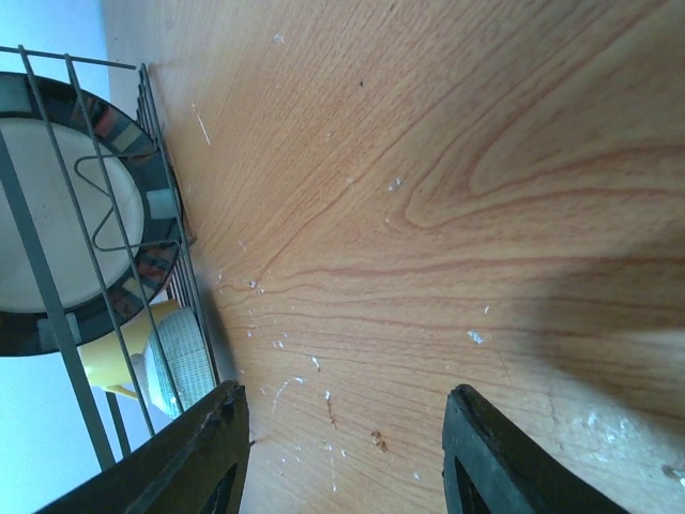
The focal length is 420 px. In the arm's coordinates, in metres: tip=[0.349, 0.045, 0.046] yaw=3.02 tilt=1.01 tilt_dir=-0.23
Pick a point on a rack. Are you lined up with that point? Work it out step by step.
Rack: at (77, 377)
Spot straight below the gripper: (465, 345)
Gap right in the image ≈ -0.226 m
Gap up in the image ≈ -0.115 m
Image right, in the arm's axes = (cos(yaw), sin(yaw)) = (cos(3.02), sin(3.02)) = (-0.993, 0.121)
Image up, in the arm's axes = (-sin(yaw), cos(yaw)) = (-0.121, -0.993)
Move = gap right × image right + gap up × image up = -0.226 × (-0.993, 0.121) + (-0.115) × (-0.121, -0.993) = (0.238, 0.087) m
New position = tip + move = (0.349, 0.045) + (0.238, 0.087) = (0.587, 0.132) m
Length of the move = √(0.238² + 0.087²) = 0.253 m
Lined up (within 0.02 m)? 0.253 ≥ 0.02, so no
